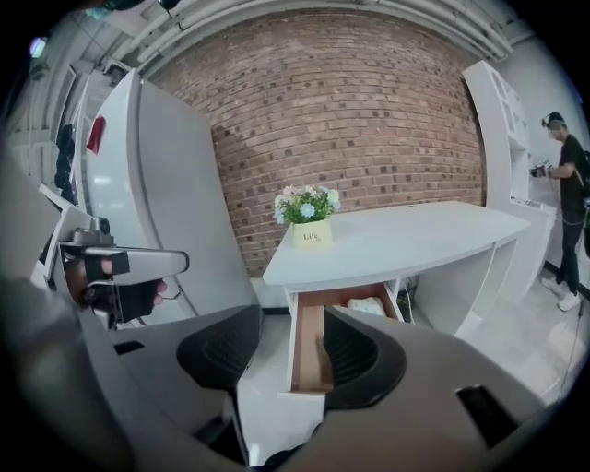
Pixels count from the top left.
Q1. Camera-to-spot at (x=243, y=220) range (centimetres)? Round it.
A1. I'd estimate 88 cm.

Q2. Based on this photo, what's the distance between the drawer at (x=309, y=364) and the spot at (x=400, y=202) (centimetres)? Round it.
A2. roughly 97 cm

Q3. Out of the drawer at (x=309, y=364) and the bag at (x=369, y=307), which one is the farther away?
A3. The bag is the more distant one.

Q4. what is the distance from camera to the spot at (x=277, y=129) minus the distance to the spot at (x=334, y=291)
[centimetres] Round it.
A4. Approximately 26 cm.

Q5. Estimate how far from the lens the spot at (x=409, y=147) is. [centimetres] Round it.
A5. 63 cm or so.

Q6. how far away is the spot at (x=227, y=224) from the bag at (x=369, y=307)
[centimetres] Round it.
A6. Straight line: 80 cm.

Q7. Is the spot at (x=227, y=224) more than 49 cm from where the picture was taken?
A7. Yes.

